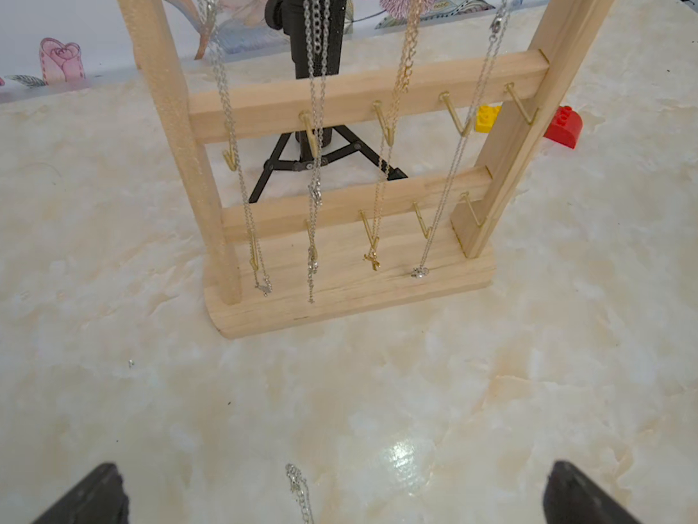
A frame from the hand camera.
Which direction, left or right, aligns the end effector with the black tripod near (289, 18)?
Left.
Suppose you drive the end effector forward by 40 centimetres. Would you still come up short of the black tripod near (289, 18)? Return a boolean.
False
